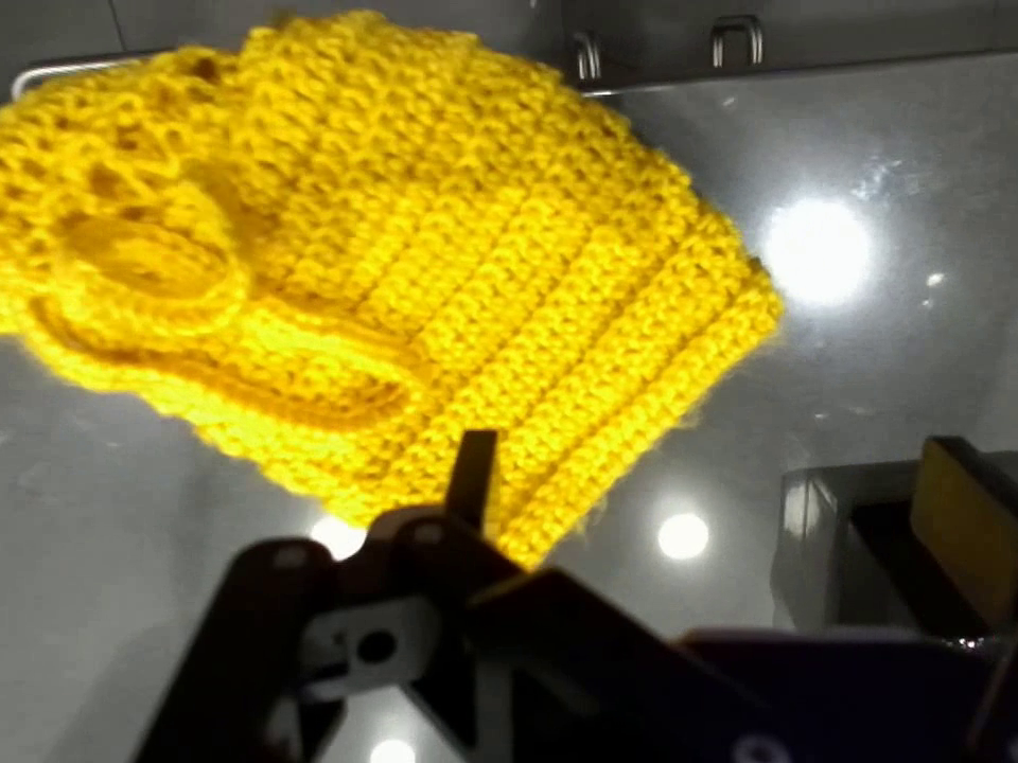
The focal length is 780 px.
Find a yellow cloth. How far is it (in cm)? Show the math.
Pixel: (441, 212)
Edges: (22, 97), (693, 409)
Span in pixels = √((693 - 22)² + (409 - 97)²) = 740 px
Real span ≈ 21.5 cm
Depth = focal length · real span / span in pixels = 780 · 21.5 / 740 = 22.7 cm
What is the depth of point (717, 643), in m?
0.099
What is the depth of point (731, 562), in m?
0.324
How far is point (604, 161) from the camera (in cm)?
23.1
